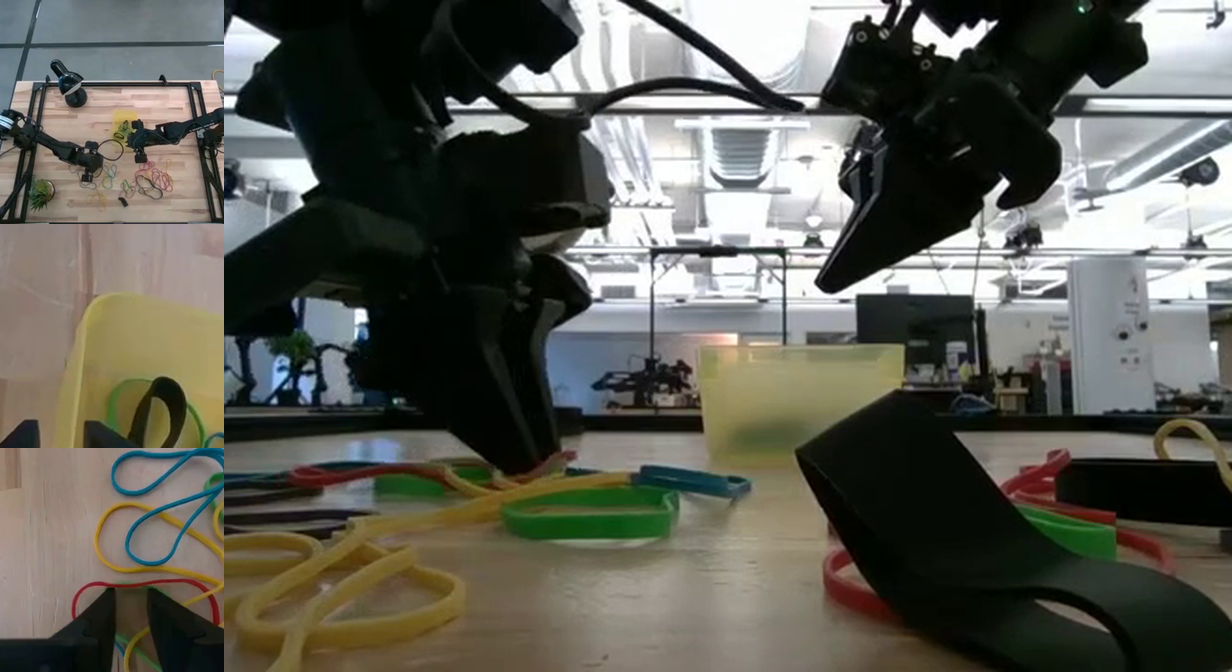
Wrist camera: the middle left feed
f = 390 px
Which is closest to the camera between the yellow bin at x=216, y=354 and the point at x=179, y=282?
yellow bin at x=216, y=354
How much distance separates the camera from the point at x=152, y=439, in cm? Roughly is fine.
22
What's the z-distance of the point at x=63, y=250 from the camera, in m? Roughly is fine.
0.26
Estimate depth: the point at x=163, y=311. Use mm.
185
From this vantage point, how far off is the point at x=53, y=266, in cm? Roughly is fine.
25
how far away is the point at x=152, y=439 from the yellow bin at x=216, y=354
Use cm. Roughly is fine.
6
